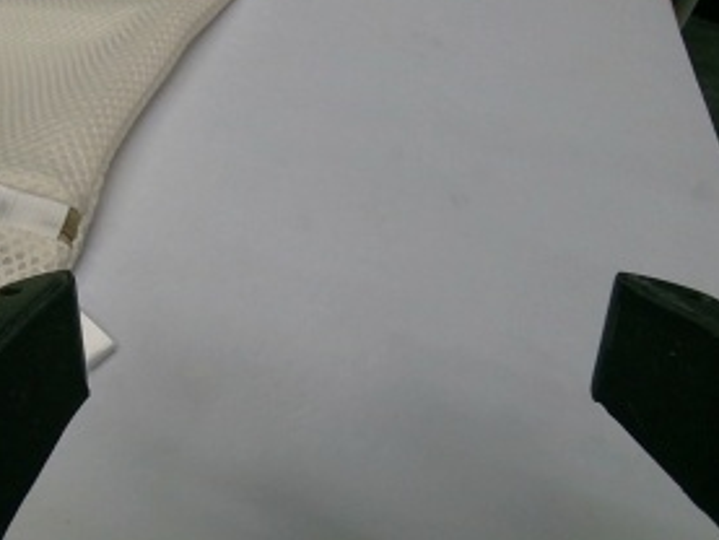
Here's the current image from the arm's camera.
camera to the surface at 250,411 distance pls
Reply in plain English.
15.3 cm or so.
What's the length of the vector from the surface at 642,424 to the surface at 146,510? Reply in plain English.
Estimated: 10.9 cm.
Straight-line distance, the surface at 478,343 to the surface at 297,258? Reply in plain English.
Looks like 6.4 cm.
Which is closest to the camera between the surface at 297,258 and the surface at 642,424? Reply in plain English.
Going with the surface at 642,424.
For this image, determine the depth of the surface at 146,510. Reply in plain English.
It's 13.2 cm away.
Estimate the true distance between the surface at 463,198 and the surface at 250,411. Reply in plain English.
About 11.6 cm apart.
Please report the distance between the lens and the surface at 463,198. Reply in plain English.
I'd say 21.9 cm.
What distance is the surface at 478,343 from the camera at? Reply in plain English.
Somewhere near 17.9 cm.
